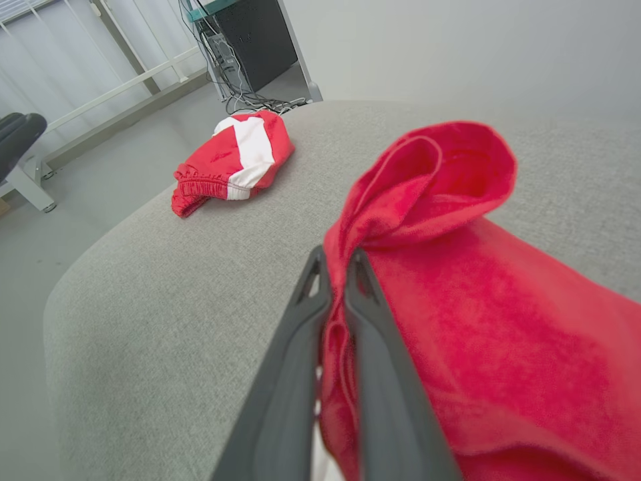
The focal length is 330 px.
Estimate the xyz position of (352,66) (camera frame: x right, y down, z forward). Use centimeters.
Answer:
(8.0, -44.4, 81.4)

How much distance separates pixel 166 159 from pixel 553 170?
1.80 meters

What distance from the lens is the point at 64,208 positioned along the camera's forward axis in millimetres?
1721

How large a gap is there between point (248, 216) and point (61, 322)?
22.8 cm

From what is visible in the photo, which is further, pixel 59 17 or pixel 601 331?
pixel 59 17

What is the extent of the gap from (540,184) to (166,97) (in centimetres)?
272.1

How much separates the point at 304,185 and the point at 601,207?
22.9 centimetres

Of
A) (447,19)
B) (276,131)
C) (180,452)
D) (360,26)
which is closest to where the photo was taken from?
(180,452)

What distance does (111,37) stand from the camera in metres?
2.17

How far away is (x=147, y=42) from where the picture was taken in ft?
7.55

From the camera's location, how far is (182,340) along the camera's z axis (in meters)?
0.23

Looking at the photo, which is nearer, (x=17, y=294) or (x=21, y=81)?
(x=17, y=294)

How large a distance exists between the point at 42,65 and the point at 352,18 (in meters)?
2.28

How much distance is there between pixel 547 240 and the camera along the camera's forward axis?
0.578ft

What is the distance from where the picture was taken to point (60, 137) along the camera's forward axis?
7.127 feet

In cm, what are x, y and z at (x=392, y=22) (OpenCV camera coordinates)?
(14.6, -44.7, 64.4)

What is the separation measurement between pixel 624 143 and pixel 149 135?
235.1 cm

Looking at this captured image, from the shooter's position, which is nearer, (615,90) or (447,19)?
(615,90)

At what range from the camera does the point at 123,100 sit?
231.1 centimetres

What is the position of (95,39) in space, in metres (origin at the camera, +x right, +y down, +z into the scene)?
(-1.465, -1.310, 2.122)

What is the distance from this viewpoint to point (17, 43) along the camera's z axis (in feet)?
6.25

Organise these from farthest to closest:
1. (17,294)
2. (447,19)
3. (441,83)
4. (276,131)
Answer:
(17,294) > (441,83) > (447,19) > (276,131)

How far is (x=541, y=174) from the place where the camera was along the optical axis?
8.59 inches
